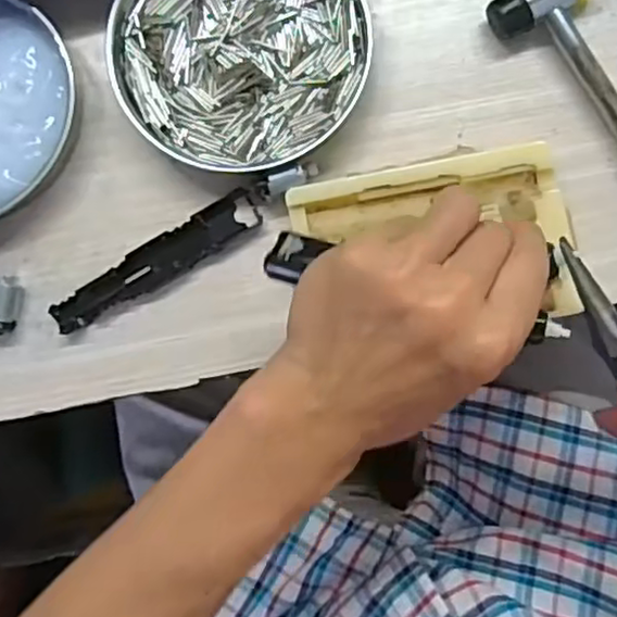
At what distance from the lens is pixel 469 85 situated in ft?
1.222

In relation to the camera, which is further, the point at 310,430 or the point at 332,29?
the point at 332,29

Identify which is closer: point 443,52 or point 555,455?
point 443,52

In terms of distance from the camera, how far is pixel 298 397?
288mm

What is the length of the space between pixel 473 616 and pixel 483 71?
286mm

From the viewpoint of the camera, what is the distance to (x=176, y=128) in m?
0.376

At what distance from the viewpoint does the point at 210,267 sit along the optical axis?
1.269ft

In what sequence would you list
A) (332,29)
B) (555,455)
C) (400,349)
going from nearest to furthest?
1. (400,349)
2. (332,29)
3. (555,455)

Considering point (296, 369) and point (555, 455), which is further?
point (555, 455)

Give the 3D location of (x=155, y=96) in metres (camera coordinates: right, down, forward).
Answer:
(-0.082, -0.114, 0.377)

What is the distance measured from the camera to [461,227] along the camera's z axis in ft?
0.889

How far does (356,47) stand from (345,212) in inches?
3.52

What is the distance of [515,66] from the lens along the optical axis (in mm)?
368

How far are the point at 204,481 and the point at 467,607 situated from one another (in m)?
0.178

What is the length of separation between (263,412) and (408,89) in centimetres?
19.6

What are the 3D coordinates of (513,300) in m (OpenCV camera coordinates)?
(0.079, -0.003, 0.269)

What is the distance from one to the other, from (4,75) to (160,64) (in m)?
0.081

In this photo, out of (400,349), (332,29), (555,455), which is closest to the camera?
(400,349)

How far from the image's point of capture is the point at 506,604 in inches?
14.62

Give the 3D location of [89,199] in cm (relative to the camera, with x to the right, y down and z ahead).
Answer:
(-11.9, -6.1, 39.4)

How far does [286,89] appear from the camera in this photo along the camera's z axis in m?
0.372

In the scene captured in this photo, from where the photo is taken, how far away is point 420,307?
258 millimetres

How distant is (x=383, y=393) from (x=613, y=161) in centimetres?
19.6
